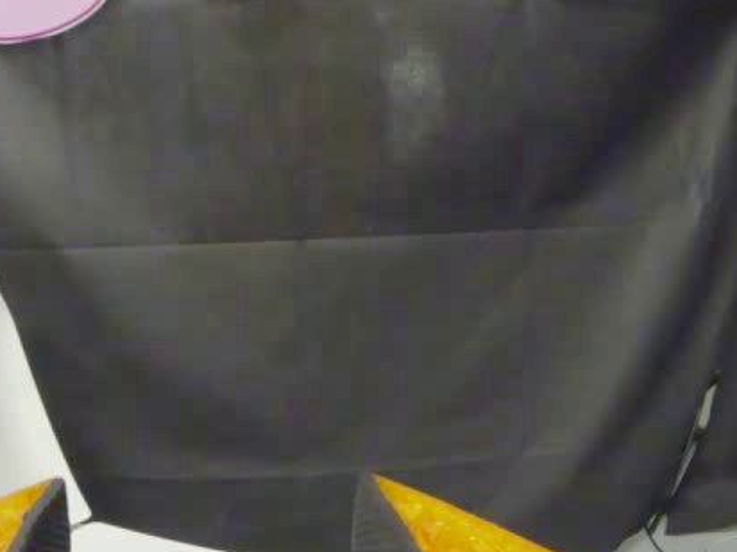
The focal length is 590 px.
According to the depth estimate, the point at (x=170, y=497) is 745 mm from the camera.
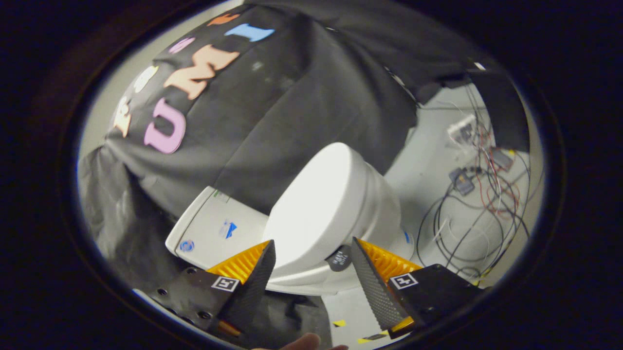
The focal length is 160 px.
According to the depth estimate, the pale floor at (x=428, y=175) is 539 mm from the camera.
